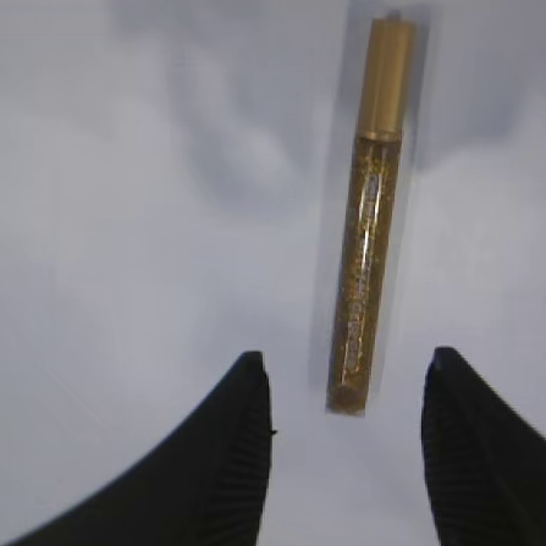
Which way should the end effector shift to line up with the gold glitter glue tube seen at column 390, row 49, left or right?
right

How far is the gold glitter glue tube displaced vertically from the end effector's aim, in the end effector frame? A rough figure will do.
5 cm up

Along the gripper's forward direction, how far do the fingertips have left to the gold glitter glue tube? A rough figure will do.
7 cm

